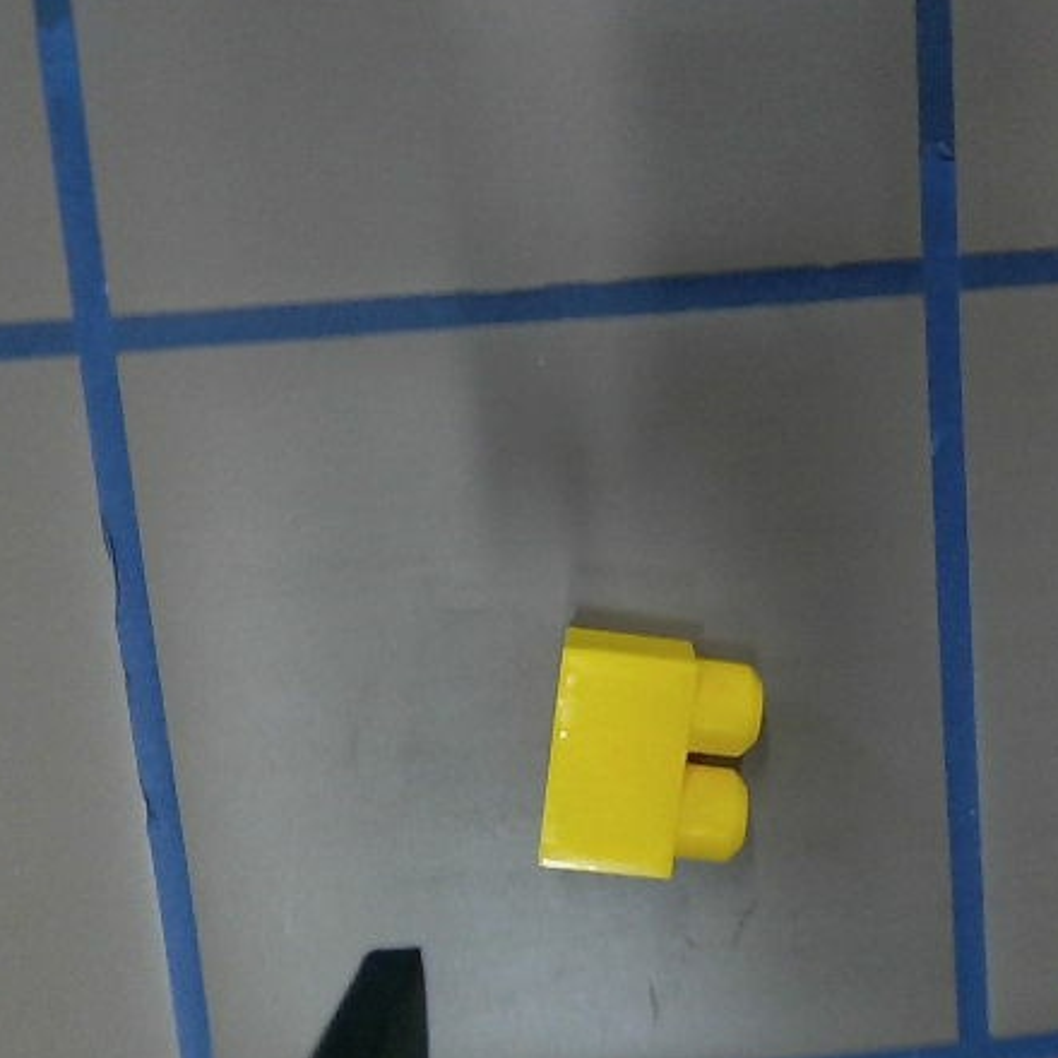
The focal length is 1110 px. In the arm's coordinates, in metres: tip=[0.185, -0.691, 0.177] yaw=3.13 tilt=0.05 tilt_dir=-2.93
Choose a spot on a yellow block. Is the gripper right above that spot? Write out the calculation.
Yellow block: at (626, 809)
Where the gripper would land: (697, 732)
Offset right in the image ≈ -0.020 m
Offset up in the image ≈ -0.019 m
Image right, in the arm's axes = (cos(yaw), sin(yaw)) = (cos(3.13), sin(3.13)) = (-1.000, 0.012)
Image up, in the arm's axes = (-sin(yaw), cos(yaw)) = (-0.012, -1.000)
Move = offset right × image right + offset up × image up = -0.020 × (-1.000, 0.012) + (-0.019) × (-0.012, -1.000) = (0.020, 0.019) m
Goal = tip + move = (0.185, -0.691) + (0.020, 0.019) = (0.205, -0.672) m
Length of the move = √(0.020² + 0.019²) = 0.028 m
Lined up (within 0.02 m)? 0.028 ≥ 0.02, so no
